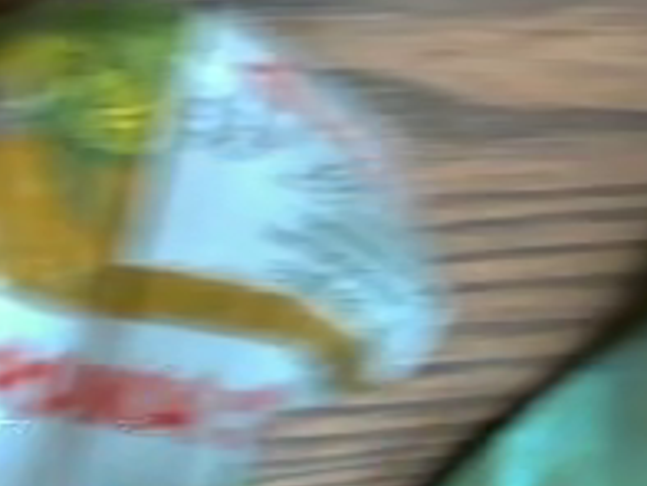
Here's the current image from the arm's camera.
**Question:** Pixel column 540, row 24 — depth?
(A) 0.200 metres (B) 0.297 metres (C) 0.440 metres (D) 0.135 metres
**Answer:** (D)

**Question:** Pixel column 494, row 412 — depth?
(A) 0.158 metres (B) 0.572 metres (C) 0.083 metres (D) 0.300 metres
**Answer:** (A)

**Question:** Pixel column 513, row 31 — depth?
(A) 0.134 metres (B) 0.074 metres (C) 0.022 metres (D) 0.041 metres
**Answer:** (A)

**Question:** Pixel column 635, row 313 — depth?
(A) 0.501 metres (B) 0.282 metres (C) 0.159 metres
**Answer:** (C)

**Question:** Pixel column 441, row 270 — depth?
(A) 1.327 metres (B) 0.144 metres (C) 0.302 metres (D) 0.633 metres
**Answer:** (B)

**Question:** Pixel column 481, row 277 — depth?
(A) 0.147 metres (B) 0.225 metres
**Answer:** (A)

